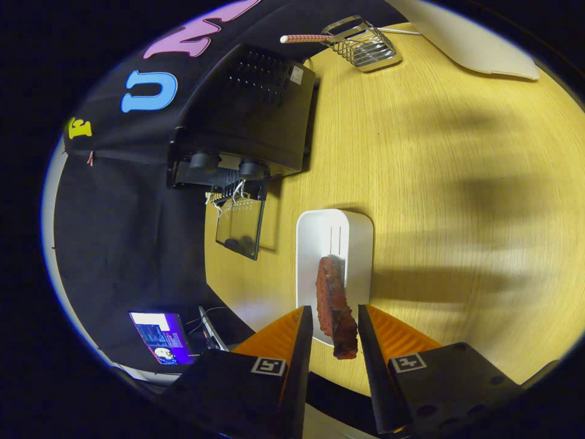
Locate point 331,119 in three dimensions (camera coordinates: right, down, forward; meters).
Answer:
(0.051, -0.176, 0.265)

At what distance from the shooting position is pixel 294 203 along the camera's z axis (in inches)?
12.65

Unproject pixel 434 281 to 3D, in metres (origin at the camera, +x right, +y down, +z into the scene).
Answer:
(0.127, 0.066, 0.141)

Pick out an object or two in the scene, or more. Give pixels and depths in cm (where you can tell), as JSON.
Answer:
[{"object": "table", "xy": [471, 202], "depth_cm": 11.8}, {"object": "small metal wire holder", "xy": [364, 43]}, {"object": "lit screen", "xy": [163, 338]}, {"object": "black toaster oven", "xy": [248, 113], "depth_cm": 21.6}, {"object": "white oblong tray", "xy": [334, 234], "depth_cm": 23.4}]

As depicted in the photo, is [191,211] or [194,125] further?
[191,211]

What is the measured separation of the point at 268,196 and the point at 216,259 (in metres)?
0.46

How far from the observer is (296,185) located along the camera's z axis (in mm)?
318

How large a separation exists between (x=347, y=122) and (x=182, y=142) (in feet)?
0.69

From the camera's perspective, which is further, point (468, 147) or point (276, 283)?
point (276, 283)

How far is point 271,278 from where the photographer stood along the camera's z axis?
0.37 meters

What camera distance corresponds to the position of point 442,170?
14.1 cm

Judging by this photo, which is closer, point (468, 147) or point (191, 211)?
point (468, 147)

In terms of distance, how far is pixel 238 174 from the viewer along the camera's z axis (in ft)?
0.87

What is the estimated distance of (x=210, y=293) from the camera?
1.27 metres

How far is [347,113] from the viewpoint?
24.0 centimetres

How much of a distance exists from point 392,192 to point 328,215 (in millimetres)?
81

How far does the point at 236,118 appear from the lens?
20.7 centimetres

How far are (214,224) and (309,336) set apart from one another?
699 millimetres
